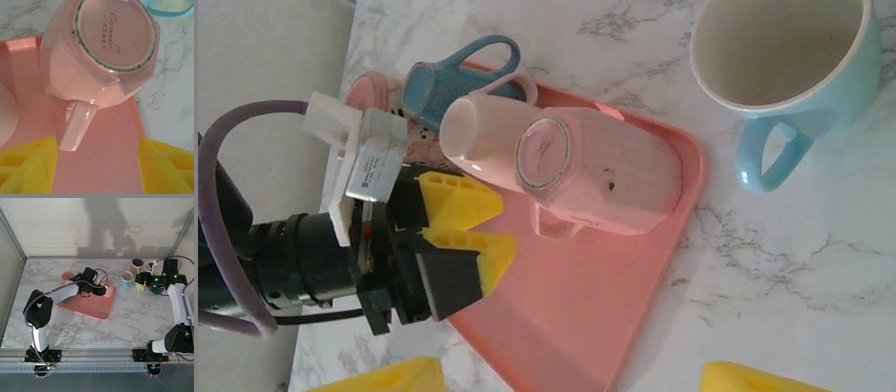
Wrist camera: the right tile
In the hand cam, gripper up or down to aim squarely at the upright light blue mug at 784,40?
Go up.

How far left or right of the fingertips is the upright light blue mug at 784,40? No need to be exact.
Something like 13 centimeters to the right.

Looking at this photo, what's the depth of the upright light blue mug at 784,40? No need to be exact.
Roughly 27 centimeters from the viewpoint.

